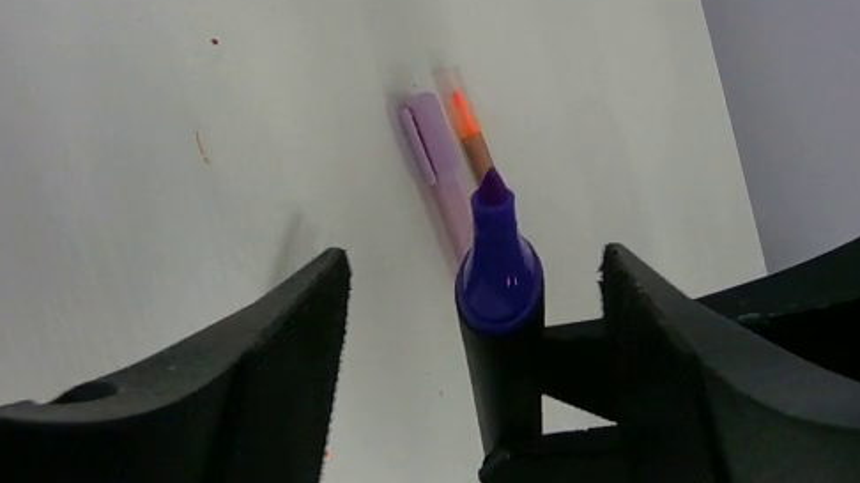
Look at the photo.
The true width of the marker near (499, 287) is 0.6 inches.
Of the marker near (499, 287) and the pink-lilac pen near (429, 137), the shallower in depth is the marker.
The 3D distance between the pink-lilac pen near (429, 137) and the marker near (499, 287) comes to 9.0 inches.
